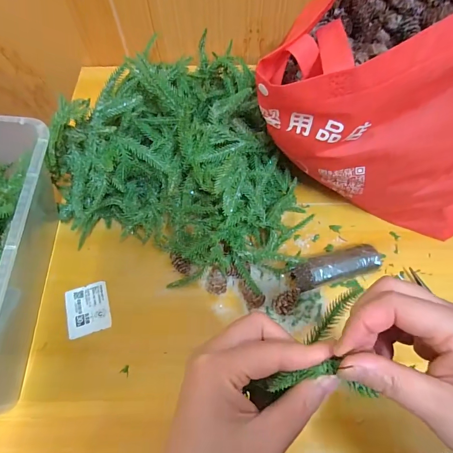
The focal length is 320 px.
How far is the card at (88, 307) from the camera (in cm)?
38.3
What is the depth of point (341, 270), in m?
0.37
